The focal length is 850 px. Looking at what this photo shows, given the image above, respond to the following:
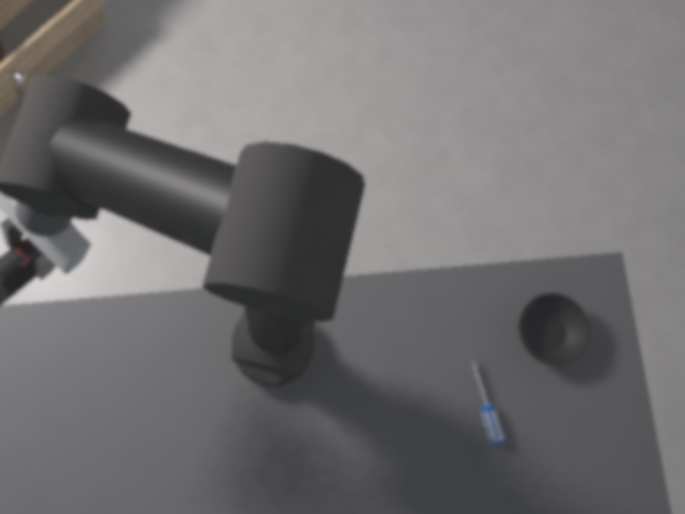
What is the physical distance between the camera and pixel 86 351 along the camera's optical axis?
1.23 m

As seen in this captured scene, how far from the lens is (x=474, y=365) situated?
4.162ft

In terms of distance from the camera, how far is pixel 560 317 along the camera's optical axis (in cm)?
130.7

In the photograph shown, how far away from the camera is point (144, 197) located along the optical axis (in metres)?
0.63

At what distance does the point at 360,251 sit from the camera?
2.26 meters

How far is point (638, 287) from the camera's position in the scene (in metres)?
2.32

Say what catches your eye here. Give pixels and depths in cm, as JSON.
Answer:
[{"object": "bowl", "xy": [554, 329], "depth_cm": 130.3}, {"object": "bottle", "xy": [8, 273], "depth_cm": 95.1}]

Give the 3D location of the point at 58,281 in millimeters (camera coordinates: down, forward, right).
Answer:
(60, 2162, -720)

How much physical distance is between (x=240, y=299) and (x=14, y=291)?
47.9cm

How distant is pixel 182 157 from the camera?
62.9 cm

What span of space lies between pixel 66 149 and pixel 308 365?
61.5cm

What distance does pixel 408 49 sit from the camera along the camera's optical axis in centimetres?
239.9

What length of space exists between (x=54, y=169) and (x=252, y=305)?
0.745 ft

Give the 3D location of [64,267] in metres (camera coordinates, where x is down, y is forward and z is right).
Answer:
(0.010, 0.889, -0.290)

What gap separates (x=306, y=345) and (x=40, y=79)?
47.5 cm
